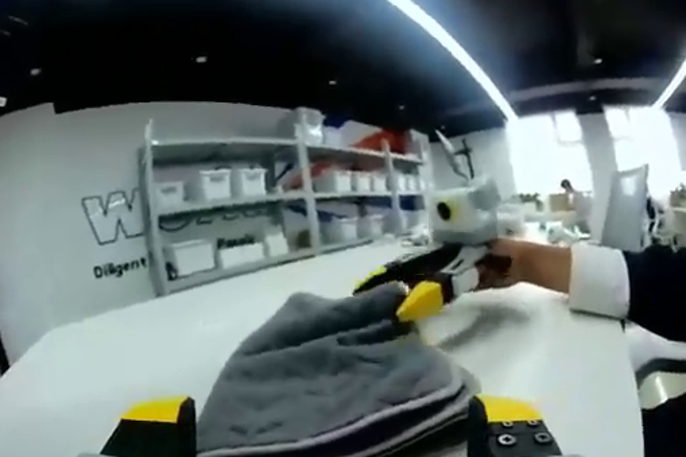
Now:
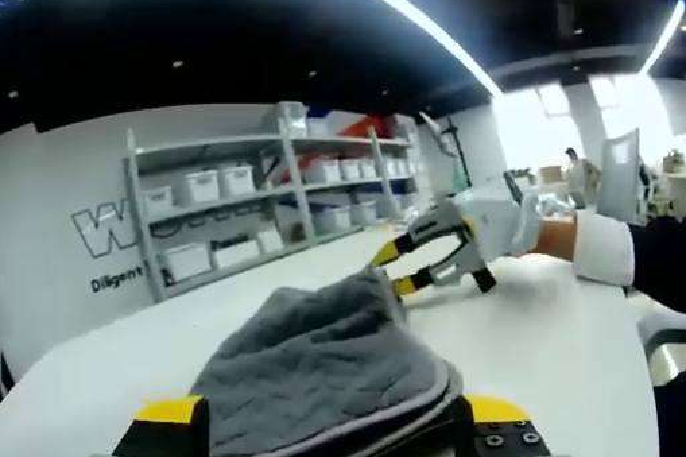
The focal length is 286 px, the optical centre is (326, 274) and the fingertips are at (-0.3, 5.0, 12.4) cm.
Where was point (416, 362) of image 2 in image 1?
[435, 364]
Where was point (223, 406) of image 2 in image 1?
[254, 398]
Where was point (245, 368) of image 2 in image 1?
[274, 364]
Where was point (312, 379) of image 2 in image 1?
[340, 377]
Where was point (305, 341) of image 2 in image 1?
[331, 342]
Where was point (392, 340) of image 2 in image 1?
[414, 345]
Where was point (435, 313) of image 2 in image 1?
[447, 325]
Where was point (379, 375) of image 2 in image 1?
[402, 375]
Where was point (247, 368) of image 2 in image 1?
[275, 364]
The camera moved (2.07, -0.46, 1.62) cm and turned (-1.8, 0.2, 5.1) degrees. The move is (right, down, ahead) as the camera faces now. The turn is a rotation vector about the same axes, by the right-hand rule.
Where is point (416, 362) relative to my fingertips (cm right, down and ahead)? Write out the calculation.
Same point in image 1: (435, 364)
Lens distortion: too large to triangulate
Depth ≈ 14.9 cm
Right of the camera ≈ 5.0 cm
Down from the camera ≈ 4.9 cm
Offset = (right, down, depth) − fingertips = (5.0, 4.9, 14.9) − (-0.3, 5.0, 12.4) = (5.3, -0.1, 2.5) cm
Between the fingers? no
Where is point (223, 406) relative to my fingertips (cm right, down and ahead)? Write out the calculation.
Same point in image 1: (254, 398)
Lens distortion: too large to triangulate
Depth ≈ 16.3 cm
Right of the camera ≈ -6.8 cm
Down from the camera ≈ 8.6 cm
Offset = (right, down, depth) − fingertips = (-6.8, 8.6, 16.3) − (-0.3, 5.0, 12.4) = (-6.5, 3.6, 3.9) cm
Between the fingers? no
